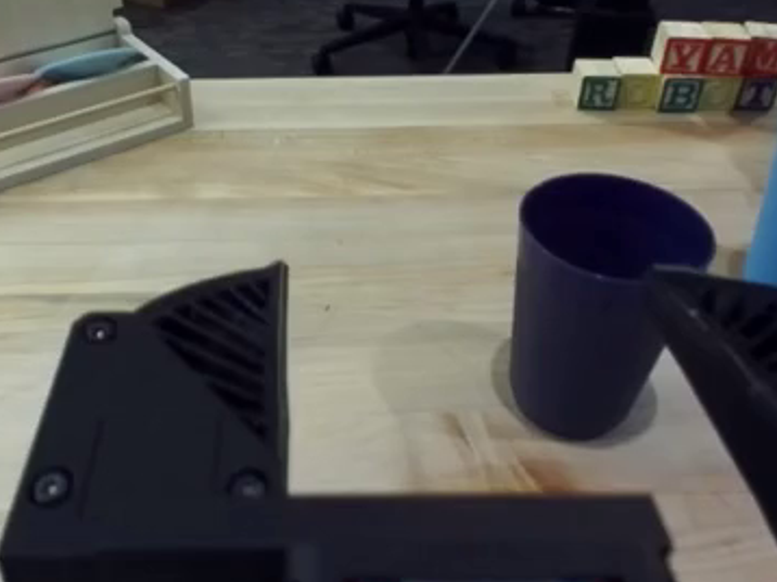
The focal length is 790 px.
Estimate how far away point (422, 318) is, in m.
0.432
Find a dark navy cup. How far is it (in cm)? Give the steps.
Position in the image: (610, 226)
Opposite edges: (520, 410), (642, 182)
Apparent span = sqrt((642 - 520)^2 + (410 - 182)^2) = 259 px
Physical span: about 11.8 cm
Depth = focal length * physical span / apparent span = 790 * 11.8 / 259 = 36.0 cm
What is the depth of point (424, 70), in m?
2.143
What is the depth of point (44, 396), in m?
0.391
